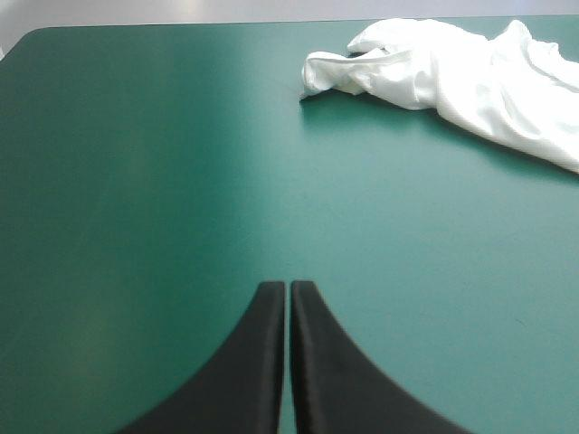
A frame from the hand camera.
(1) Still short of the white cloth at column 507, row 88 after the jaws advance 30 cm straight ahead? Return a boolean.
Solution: true
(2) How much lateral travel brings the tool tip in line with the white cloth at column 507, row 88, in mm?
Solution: That's 234 mm to the right.
